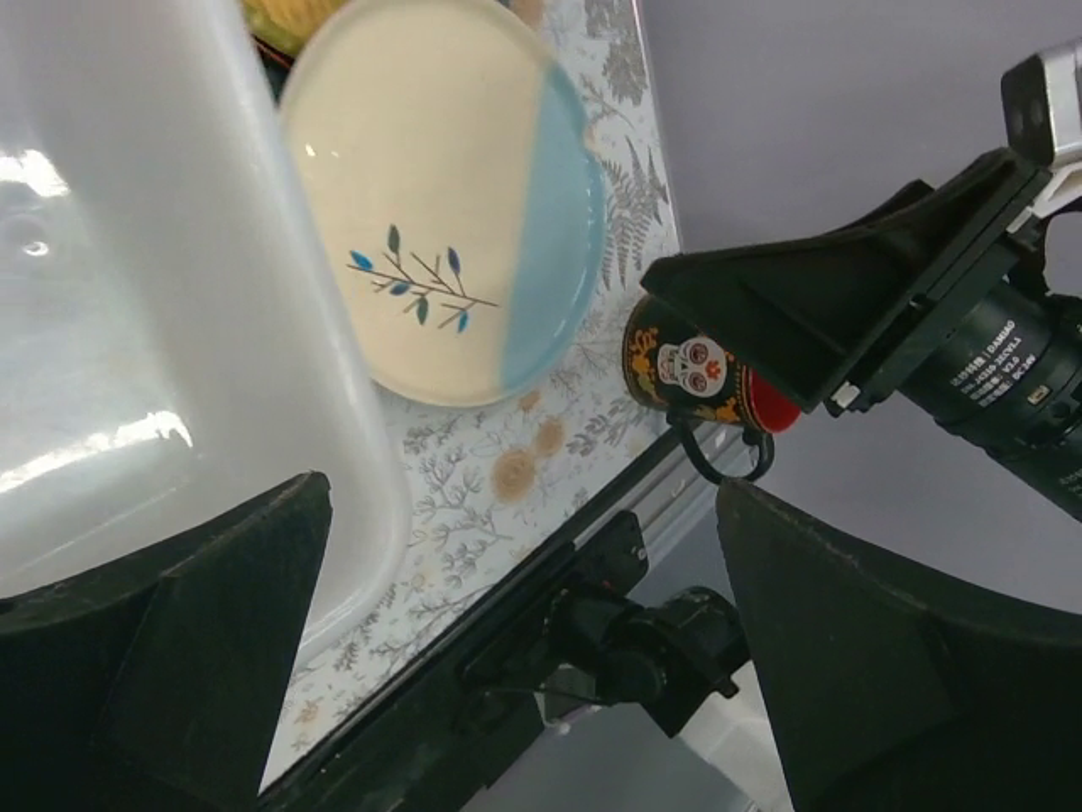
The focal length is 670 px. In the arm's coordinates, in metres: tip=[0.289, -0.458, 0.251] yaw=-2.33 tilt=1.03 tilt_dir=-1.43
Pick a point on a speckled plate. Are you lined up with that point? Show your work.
Speckled plate: at (437, 122)
Where the gripper would land if it went straight down: (178, 400)
Error right in the picture ≈ 0.110 m
Error up in the picture ≈ 0.134 m
Picture right, in the arm's axes = (cos(yaw), sin(yaw)) = (cos(-2.33), sin(-2.33)) = (-0.688, -0.725)
Picture up, in the arm's axes = (-sin(yaw), cos(yaw)) = (0.725, -0.688)
Move = error right × picture right + error up × picture up = 0.110 × (-0.688, -0.725) + 0.134 × (0.725, -0.688) = (0.021, -0.172) m
Goal = tip + move = (0.289, -0.458) + (0.021, -0.172) = (0.310, -0.630) m
Length of the move = √(0.021² + (-0.172)²) = 0.173 m
Lined up (within 0.02 m)? 0.173 ≥ 0.02, so no
